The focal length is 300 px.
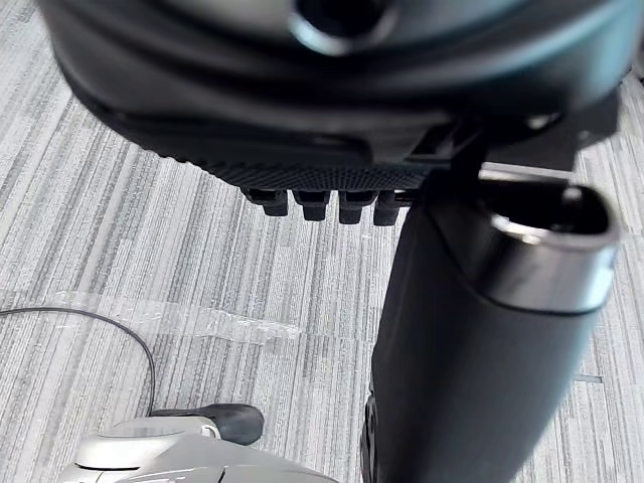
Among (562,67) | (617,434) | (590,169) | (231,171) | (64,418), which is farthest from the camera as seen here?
(590,169)

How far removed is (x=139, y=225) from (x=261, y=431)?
470 mm

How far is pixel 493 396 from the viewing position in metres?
0.048

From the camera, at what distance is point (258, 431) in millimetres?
552

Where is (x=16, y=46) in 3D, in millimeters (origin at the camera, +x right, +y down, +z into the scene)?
(-753, -500, 673)

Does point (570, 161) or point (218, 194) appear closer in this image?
point (570, 161)

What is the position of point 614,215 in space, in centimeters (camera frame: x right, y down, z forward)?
(4.2, -0.6, 4.4)

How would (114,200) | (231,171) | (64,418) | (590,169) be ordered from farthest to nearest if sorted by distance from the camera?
(590,169) > (114,200) > (64,418) > (231,171)

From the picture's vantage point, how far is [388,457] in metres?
0.066

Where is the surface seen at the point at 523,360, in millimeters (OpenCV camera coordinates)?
(28, 15, 44)

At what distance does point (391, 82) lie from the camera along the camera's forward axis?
40 mm

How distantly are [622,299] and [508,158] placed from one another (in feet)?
4.086

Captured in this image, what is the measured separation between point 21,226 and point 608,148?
1.773m

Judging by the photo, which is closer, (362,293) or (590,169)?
(362,293)

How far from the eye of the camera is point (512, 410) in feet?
0.158

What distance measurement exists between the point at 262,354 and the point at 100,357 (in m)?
0.277

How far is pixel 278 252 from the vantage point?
26.53 inches

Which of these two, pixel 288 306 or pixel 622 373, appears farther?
pixel 622 373

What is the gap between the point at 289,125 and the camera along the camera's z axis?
45mm

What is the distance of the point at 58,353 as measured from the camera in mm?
508

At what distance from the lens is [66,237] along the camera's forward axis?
0.568 meters

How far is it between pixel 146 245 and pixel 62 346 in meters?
0.220

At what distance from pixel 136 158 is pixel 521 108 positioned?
0.791 meters
